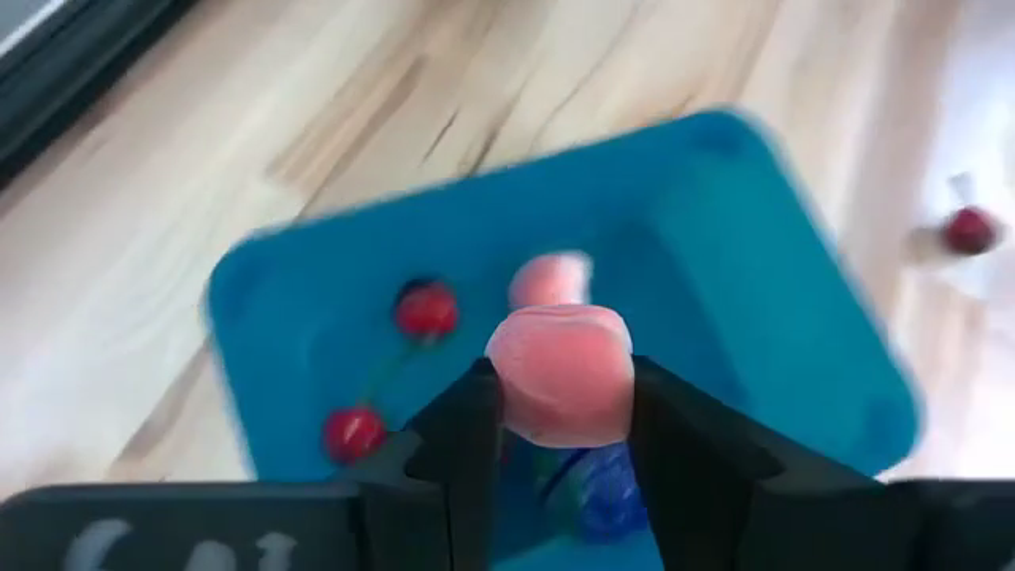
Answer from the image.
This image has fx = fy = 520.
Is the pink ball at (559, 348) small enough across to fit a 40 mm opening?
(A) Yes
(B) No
A
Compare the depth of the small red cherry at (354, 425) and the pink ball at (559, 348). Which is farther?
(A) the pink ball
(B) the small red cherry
B
